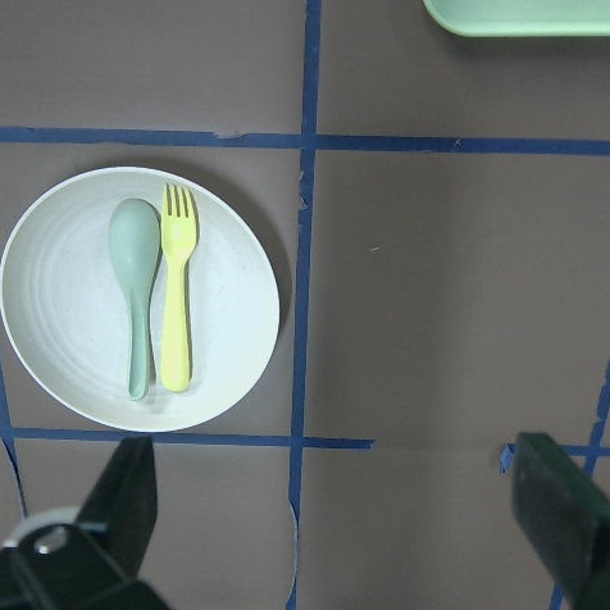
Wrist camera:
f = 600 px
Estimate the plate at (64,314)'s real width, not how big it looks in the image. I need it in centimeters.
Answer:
Maybe 19.6 centimeters.
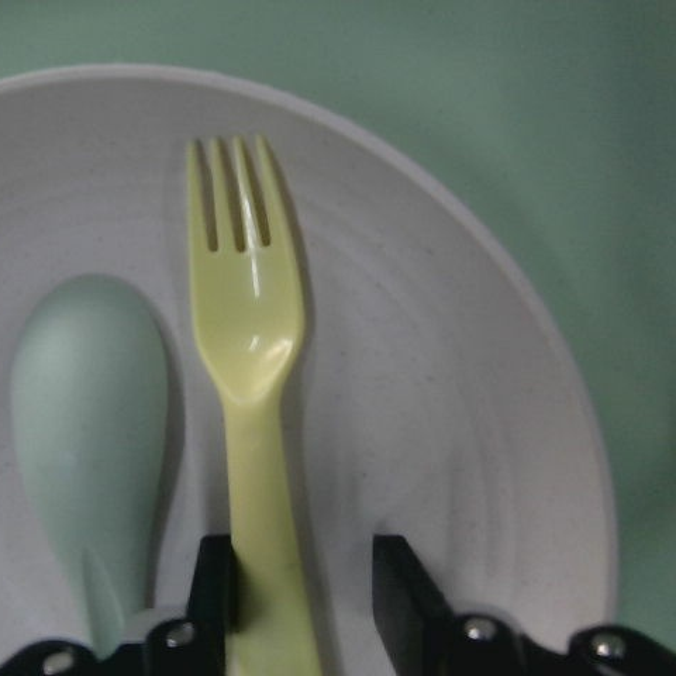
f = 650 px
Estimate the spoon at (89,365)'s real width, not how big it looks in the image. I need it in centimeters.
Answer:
Maybe 3.2 centimeters.
